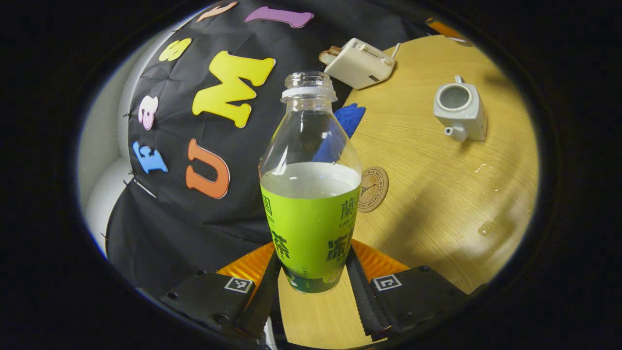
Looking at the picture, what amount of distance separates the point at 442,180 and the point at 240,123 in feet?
2.039

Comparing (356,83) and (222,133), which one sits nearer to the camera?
(356,83)

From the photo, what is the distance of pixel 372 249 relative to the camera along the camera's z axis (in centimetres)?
11.2

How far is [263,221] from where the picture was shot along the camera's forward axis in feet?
2.467

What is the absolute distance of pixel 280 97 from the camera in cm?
48.0

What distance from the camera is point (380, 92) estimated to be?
1.225 feet

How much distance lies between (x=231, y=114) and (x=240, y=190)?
0.371 metres

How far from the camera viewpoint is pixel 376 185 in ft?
0.908

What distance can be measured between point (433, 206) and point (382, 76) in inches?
15.89

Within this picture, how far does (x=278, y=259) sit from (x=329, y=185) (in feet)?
0.287

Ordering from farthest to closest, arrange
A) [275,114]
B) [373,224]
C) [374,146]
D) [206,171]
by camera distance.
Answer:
1. [206,171]
2. [275,114]
3. [374,146]
4. [373,224]

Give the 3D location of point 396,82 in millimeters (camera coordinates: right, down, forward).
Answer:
(246, -310, 308)

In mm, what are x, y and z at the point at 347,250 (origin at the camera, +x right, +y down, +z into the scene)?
(28, 63, 102)

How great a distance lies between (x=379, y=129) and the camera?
0.333 metres

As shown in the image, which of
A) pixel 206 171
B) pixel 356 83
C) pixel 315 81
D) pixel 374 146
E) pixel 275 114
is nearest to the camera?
pixel 315 81

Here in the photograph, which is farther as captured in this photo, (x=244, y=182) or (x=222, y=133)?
(x=244, y=182)

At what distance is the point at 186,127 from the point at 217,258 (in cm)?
73.4

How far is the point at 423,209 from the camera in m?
0.169

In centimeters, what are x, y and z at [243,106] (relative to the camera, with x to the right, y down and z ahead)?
(-25.1, -30.3, 48.0)

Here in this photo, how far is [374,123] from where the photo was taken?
35.7 centimetres

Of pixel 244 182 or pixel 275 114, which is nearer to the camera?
pixel 275 114

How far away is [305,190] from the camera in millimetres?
73

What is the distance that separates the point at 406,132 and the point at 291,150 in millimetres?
272
